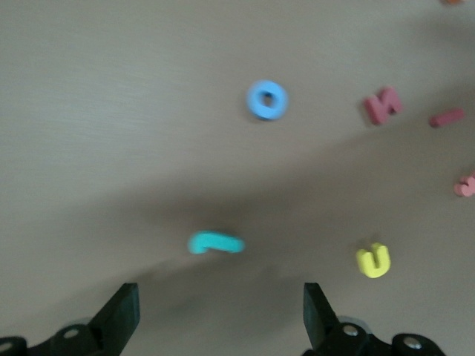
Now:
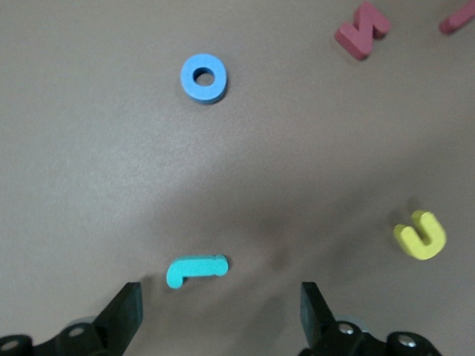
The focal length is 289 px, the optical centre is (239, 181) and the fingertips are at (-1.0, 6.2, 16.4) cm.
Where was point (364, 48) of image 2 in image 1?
[379, 117]
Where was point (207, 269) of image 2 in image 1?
[226, 246]
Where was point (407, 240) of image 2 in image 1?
[366, 261]
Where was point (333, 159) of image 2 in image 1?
[334, 188]
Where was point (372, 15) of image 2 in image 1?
[393, 97]
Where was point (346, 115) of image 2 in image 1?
[352, 159]
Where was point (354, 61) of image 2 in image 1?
[369, 123]
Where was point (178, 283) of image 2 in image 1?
[200, 251]
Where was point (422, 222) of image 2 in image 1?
[378, 251]
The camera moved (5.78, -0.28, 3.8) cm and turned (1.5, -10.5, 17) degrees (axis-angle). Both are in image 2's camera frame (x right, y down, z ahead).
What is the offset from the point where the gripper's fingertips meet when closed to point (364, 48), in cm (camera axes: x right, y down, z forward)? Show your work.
Match in image 1: (379, 117)
Lens distortion: small
With the camera's turn undone = (379, 117) rotated by (-1.5, 10.5, -17) degrees = (422, 68)
Disparity in x = 422 - 364 = 58 px
Pixels from centre = 422 - 239 = 183 px
Depth = (focal length * move right - pixels from centre * move ahead) / disparity = (289 * 5.78 - 183 * 3.8) / 58 = (1670.42 - 695.4) / 58 = 975.02 / 58 = 16.8 cm
Right of the camera = (x - centre x) * depth / focal length = (364 - 239) * 16.8 / 289 = 7.3 cm
Down from the camera = (y - centre y) * depth / focal length = (48 - 181) * 16.8 / 289 = -7.7 cm
Offset = (right, down, depth) - fingertips = (7.3, -7.7, 16.8) - (-1.0, 6.2, 16.4) = (8.3, -13.9, 0.4) cm
Between the fingers? no
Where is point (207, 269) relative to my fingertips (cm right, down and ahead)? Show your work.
Match in image 1: (226, 246)
Lens distortion: small
With the camera's turn undone = (226, 246) rotated by (-1.5, 10.5, -17) degrees = (300, 248)
Disparity in x = 300 - 207 = 93 px
Pixels from centre = 300 - 239 = 61 px
Depth = (focal length * move right - pixels from centre * move ahead) / disparity = (289 * 5.78 - 61 * 3.8) / 93 = (1670.42 - 231.8) / 93 = 1438.62 / 93 = 15.5 cm
Right of the camera = (x - centre x) * depth / focal length = (207 - 239) * 15.5 / 289 = -1.7 cm
Down from the camera = (y - centre y) * depth / focal length = (269 - 181) * 15.5 / 289 = 4.7 cm
Offset = (right, down, depth) - fingertips = (-1.7, 4.7, 15.5) - (-1.0, 6.2, 16.4) = (-0.7, -1.5, -0.9) cm
Between the fingers? maybe
